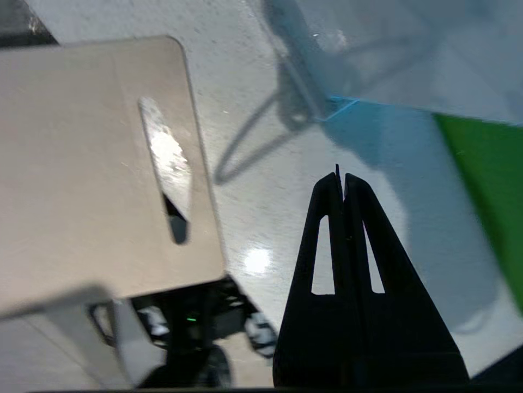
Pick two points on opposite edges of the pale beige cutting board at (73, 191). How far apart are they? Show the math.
Physical size ≈ 23.3 cm
Edges: (48, 47), (90, 289)
Size in the image = √((90 - 48)² + (289 - 47)²) = 246 px
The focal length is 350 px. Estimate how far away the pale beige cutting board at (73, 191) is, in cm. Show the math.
Distance from the camera = focal length × physical size / size in the image = 350 × 23.3 / 246 = 33.2 cm
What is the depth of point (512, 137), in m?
0.41
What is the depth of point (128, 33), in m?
0.30
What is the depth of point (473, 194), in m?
0.42
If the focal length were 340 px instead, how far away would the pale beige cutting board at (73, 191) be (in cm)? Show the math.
Distance from the camera = focal length × physical size / size in the image = 340 × 23.3 / 246 = 32.2 cm
